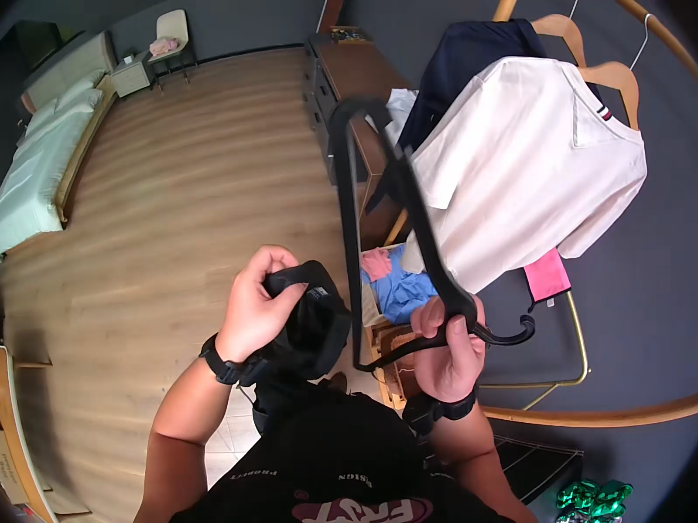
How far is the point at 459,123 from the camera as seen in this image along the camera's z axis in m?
0.334

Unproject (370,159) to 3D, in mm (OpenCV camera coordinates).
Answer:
(77, -354, 884)

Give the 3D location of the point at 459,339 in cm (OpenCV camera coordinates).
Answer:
(10.4, 7.3, 23.0)

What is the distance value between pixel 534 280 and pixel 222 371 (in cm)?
79.7

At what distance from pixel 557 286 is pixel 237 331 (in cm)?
75.9

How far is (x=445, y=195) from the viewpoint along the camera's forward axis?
1.590ft

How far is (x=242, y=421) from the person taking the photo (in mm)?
1092

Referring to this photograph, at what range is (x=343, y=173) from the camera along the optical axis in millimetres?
1258

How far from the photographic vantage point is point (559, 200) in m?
0.407

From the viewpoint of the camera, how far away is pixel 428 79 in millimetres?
377

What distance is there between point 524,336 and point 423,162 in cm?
32.6

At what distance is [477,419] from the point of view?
0.286 metres

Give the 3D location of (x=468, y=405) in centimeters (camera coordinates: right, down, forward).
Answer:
(14.8, 17.5, 27.0)

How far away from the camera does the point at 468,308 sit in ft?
0.734

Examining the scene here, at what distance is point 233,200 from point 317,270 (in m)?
1.194

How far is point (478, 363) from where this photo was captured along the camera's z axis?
0.243 meters

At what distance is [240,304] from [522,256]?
0.642 metres
